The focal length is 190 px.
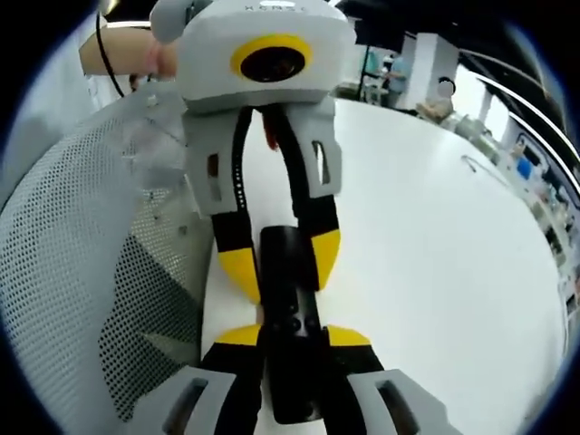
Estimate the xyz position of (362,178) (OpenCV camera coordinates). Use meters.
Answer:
(0.101, -0.080, 0.252)

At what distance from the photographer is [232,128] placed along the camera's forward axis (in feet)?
0.29

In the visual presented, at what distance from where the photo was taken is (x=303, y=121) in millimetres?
96

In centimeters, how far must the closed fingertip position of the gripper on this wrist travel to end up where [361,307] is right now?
4.7

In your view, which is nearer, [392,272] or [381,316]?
[381,316]

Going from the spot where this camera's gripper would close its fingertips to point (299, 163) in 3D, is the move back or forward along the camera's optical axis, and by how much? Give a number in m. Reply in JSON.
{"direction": "back", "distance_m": 0.021}

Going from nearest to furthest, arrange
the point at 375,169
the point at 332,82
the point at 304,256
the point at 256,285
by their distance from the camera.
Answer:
the point at 332,82, the point at 256,285, the point at 304,256, the point at 375,169

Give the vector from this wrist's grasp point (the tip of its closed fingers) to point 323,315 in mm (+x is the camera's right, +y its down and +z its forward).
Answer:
(14, 7, 8)

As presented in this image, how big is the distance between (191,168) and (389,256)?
0.18 meters

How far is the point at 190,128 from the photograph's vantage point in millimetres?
83

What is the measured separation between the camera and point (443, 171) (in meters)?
0.31

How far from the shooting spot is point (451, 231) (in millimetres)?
196

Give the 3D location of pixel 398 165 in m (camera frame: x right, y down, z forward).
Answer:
(0.192, -0.123, 0.290)

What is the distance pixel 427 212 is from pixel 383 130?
329 mm

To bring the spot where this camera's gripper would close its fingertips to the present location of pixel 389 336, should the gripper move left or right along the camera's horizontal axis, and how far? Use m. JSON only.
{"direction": "right", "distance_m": 0.067}

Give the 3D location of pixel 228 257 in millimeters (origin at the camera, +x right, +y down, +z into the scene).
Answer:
(-37, 14, 111)

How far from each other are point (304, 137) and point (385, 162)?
0.846 feet

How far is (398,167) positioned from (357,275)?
0.782 ft

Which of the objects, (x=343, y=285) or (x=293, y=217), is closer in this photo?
(x=343, y=285)

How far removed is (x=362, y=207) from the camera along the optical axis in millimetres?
212

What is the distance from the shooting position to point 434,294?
142mm

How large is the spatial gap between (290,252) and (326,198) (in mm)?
50

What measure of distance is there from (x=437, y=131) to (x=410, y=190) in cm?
68.7

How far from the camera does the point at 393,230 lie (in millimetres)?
191

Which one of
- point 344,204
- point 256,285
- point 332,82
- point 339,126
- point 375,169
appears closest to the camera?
point 332,82

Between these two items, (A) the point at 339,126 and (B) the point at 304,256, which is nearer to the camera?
(B) the point at 304,256

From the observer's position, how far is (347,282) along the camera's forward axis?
6.04 inches
